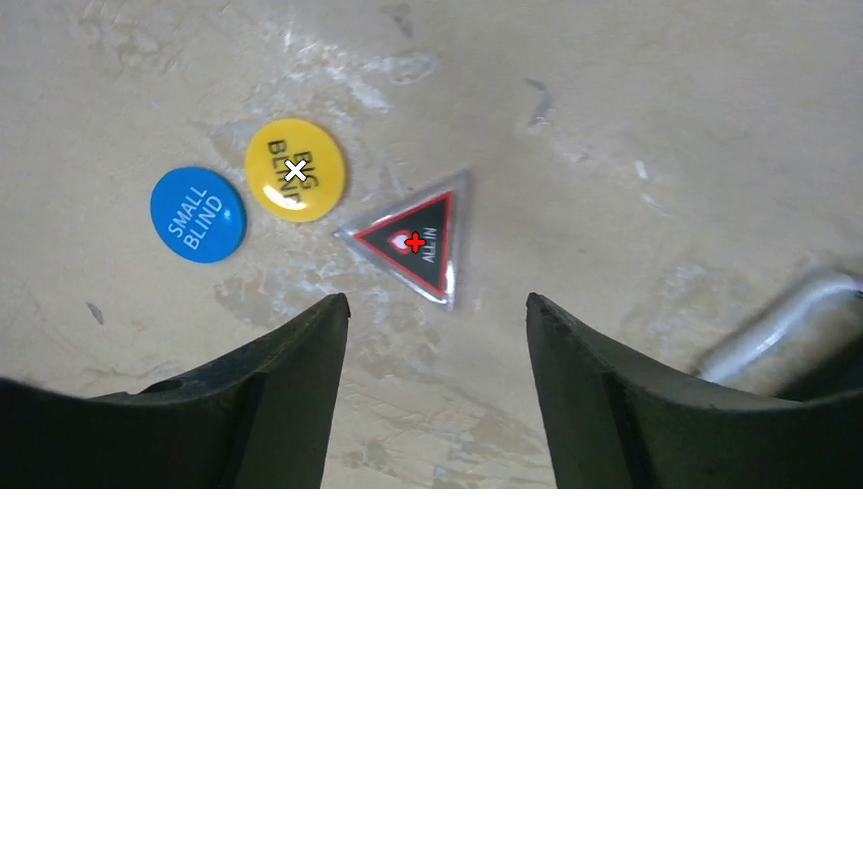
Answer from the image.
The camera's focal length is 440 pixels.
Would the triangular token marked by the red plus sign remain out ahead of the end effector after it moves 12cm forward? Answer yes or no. no
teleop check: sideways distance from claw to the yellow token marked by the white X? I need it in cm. Looks like 6.7cm to the left.
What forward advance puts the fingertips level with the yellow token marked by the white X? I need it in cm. Approx. 9.0cm.
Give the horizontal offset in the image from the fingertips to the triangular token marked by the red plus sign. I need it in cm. 0.9cm to the left, more or less.
